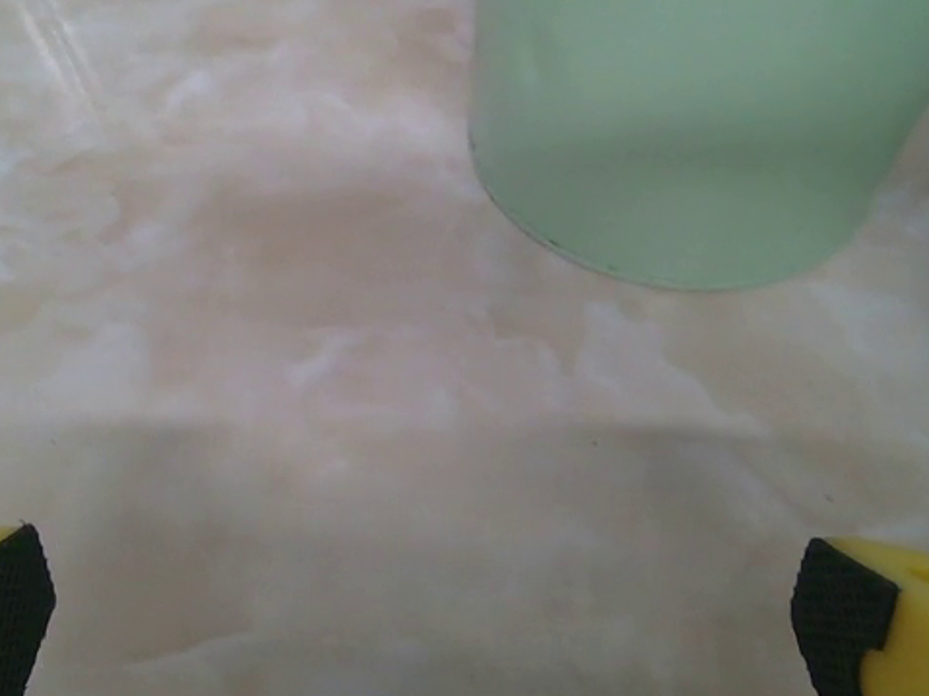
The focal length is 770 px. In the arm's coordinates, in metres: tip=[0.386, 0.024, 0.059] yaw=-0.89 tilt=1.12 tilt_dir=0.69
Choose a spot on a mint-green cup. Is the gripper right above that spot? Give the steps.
Mint-green cup: pixel (720, 55)
Where the gripper would land: (426, 662)
Offset right in the picture ≈ 0.049 m
Offset up in the picture ≈ 0.080 m
Picture right, in the arm's axes = (cos(yaw), sin(yaw)) = (cos(-0.89), sin(-0.89)) = (0.629, -0.777)
Picture up, in the arm's axes = (-sin(yaw), cos(yaw)) = (0.777, 0.629)
Move = offset right × picture right + offset up × picture up = 0.049 × (0.629, -0.777) + 0.080 × (0.777, 0.629) = (0.093, 0.012) m
New position = tip + move = (0.386, 0.024) + (0.093, 0.012) = (0.479, 0.036) m
Distance to move = √(0.093² + 0.012²) = 0.094 m
Lined up (within 0.02 m)? 0.094 ≥ 0.02, so no
